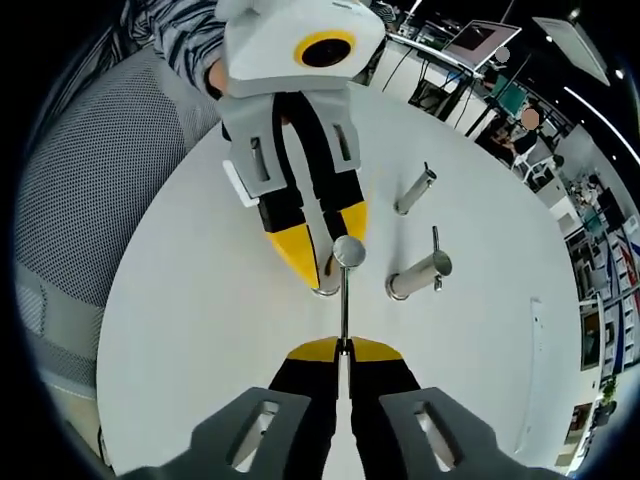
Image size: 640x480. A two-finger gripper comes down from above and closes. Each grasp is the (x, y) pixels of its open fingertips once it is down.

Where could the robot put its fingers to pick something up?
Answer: [[402, 241], [434, 320]]

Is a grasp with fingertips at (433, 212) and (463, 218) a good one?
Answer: No

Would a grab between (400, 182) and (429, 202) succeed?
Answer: Yes

